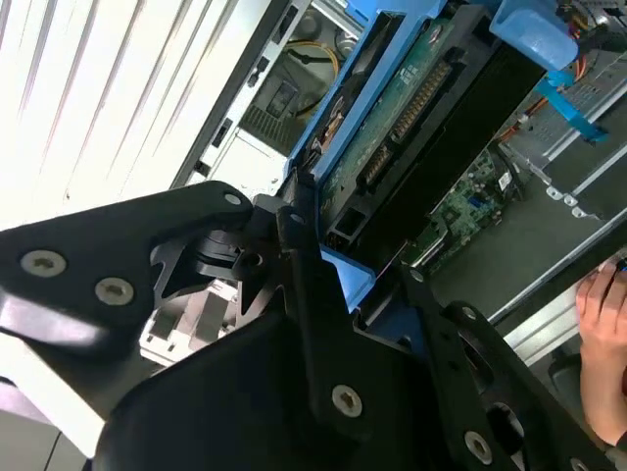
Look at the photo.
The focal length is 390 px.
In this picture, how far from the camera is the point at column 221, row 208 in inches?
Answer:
Approximately 4.1 inches
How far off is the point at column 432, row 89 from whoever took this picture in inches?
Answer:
Approximately 4.4 inches
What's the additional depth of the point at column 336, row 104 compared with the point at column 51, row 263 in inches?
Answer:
Approximately 4.8 inches
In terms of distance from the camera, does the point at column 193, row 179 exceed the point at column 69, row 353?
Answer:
Yes
